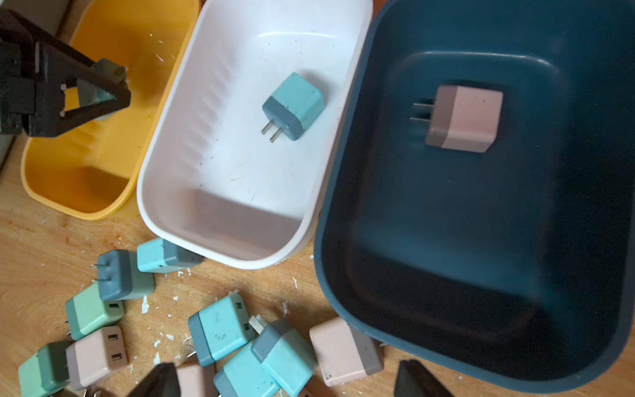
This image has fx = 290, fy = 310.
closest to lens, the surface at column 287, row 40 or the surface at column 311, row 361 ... the surface at column 311, row 361
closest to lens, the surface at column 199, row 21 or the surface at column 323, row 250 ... the surface at column 323, row 250
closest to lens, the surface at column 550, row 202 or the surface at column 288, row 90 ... the surface at column 550, row 202
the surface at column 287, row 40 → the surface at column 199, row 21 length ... 9 cm
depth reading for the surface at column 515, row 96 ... 26 cm
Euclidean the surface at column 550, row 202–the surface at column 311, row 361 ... 21 cm
